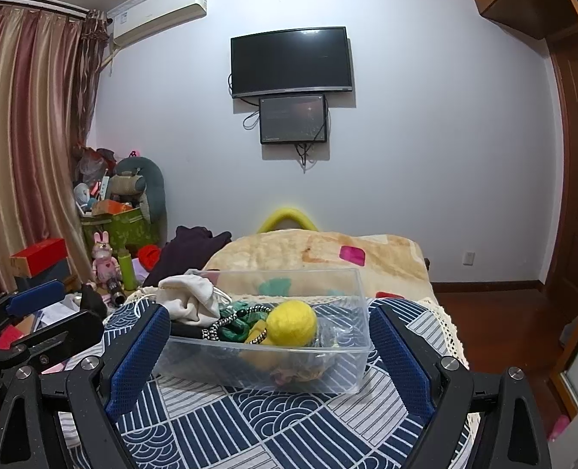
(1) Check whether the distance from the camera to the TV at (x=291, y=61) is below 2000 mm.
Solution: Yes
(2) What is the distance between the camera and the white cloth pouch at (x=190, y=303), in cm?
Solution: Its depth is about 26.3 cm.
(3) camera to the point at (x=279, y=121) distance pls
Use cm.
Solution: Its depth is about 145.3 cm.
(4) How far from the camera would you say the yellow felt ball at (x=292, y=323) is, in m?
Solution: 0.226 m.
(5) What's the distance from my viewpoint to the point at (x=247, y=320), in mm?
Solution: Around 317 mm.
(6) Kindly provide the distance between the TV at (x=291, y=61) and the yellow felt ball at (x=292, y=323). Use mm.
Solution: About 1567 mm apart.
